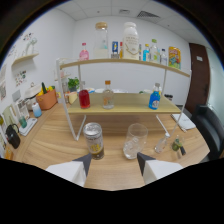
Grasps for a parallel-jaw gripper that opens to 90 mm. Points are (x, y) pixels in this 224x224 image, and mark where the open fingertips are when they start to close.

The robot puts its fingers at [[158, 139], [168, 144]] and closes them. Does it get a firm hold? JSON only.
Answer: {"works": false, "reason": "slips"}

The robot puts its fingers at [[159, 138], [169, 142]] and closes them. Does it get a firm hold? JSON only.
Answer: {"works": true}

